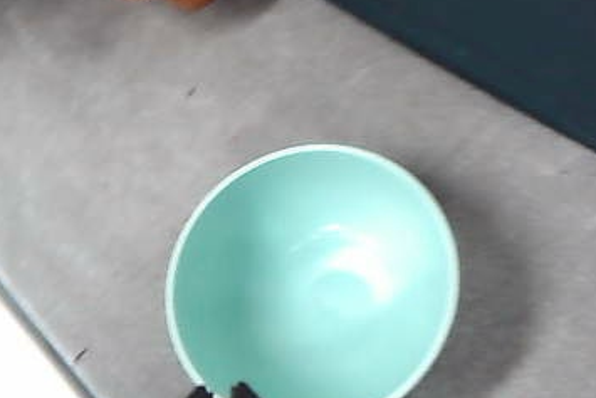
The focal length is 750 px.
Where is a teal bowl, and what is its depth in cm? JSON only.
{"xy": [314, 267], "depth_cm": 36.1}
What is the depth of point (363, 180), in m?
0.326
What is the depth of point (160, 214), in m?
0.411
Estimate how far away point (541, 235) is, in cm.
33.1
